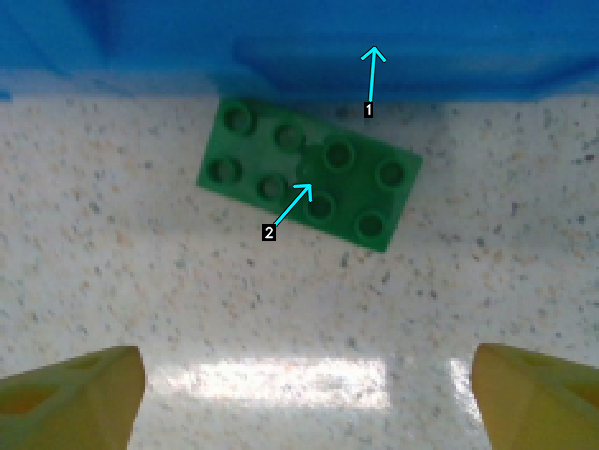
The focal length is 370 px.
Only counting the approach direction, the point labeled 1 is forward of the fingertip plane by 0.9cm.
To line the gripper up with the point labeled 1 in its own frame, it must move 7.2cm up.
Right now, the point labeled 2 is 5.1cm from the gripper tips.
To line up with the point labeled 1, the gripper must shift right.
